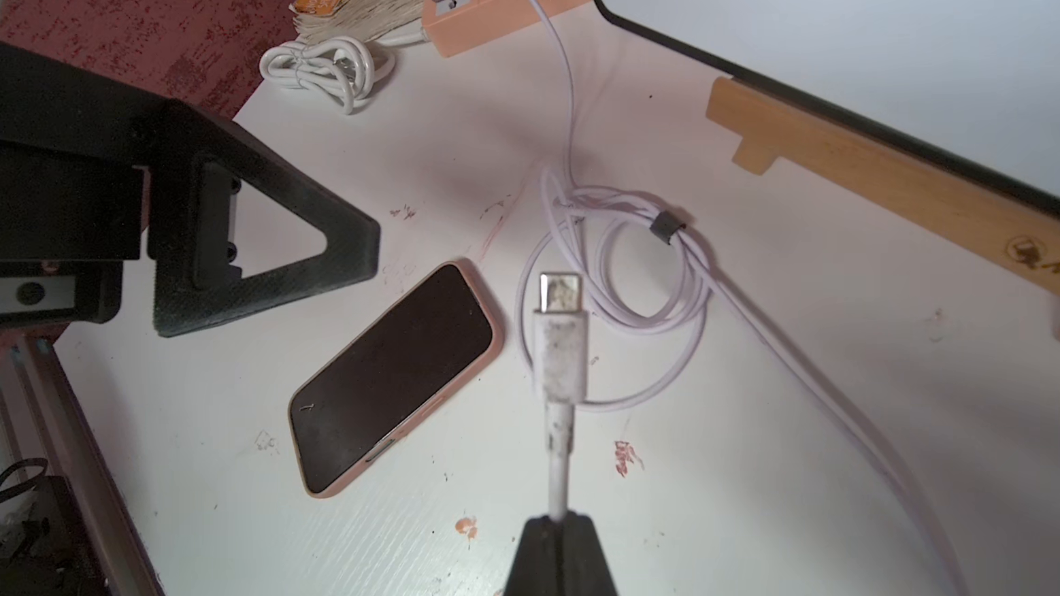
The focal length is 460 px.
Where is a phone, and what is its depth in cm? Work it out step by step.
Position in the image: (432, 343)
Endpoints: (297, 457), (487, 294)
Span in the image = √((487 − 297)² + (457 − 294)²) = 250 px
Physical span ≈ 15.3 cm
Depth = focal length × physical span ÷ span in the image = 460 × 15.3 ÷ 250 = 28.2 cm
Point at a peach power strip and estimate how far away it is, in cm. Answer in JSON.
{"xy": [486, 11], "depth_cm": 37.9}
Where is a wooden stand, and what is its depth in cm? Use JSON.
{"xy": [1039, 250], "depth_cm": 15.6}
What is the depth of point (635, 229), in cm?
27.8
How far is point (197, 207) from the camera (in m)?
0.139
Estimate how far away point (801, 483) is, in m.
0.202
